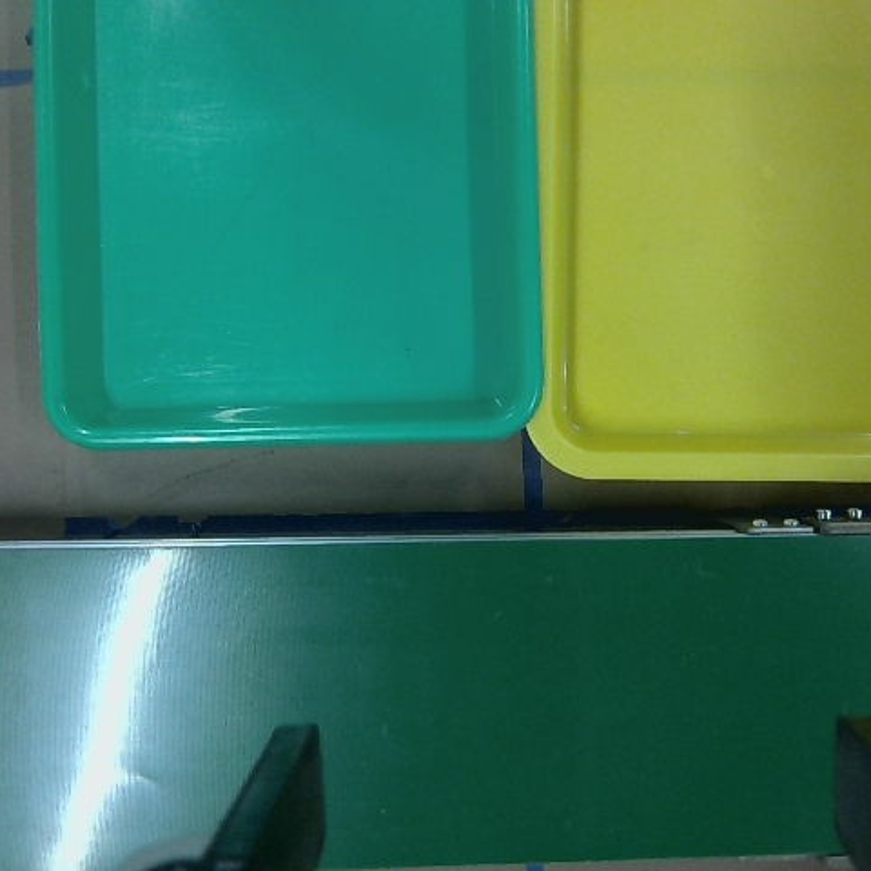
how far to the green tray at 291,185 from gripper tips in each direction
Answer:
12.7 cm left, 15.6 cm up and 29.8 cm forward, relative to the hand.
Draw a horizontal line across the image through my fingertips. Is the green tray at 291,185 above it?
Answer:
Yes.
